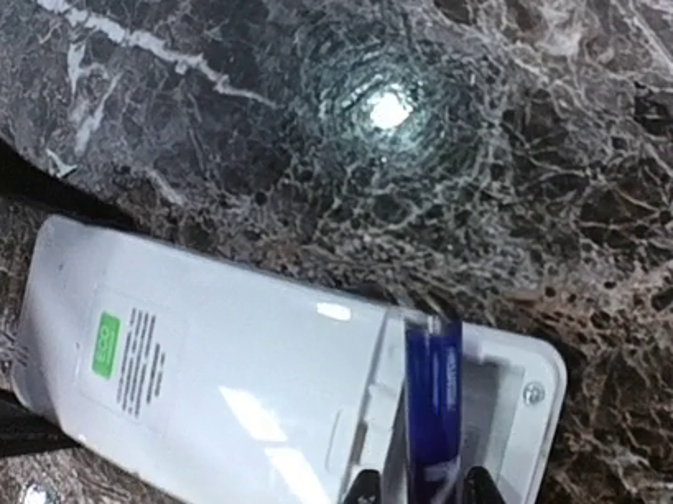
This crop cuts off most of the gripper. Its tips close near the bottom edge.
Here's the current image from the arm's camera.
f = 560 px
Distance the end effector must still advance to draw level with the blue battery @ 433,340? 1.5 centimeters
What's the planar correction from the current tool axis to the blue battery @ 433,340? right by 0.2 centimeters, up by 2.5 centimeters
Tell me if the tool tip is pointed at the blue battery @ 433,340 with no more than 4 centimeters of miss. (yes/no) yes
